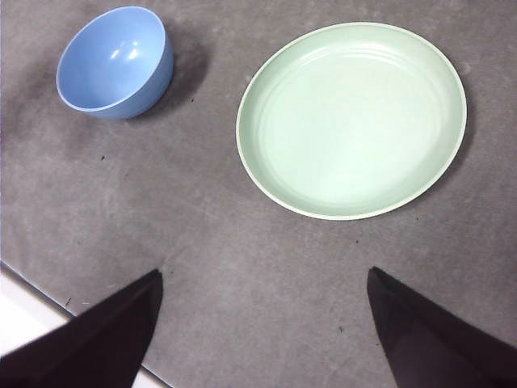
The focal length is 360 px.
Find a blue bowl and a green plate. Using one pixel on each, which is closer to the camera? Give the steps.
Blue bowl: at (115, 61), depth ≈ 44.7 cm
Green plate: at (351, 120), depth ≈ 35.0 cm
Compare the depths: 35.0 < 44.7
Closer: green plate
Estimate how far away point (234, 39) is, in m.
0.429
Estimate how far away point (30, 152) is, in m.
0.451
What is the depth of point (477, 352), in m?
0.073
